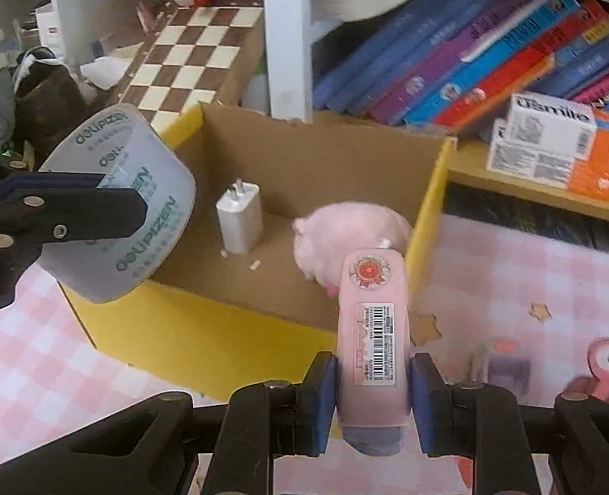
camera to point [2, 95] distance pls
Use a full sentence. The camera is separated from point [2, 95] by 45.0 cm.
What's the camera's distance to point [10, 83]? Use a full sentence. Measured from the camera, point [10, 83] is 48.0 cm away.
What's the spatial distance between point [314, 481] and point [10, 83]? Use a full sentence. Measured in 3D, the distance from point [314, 481] to point [10, 83] is 54.2 cm.
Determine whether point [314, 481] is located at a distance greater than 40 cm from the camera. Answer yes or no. No
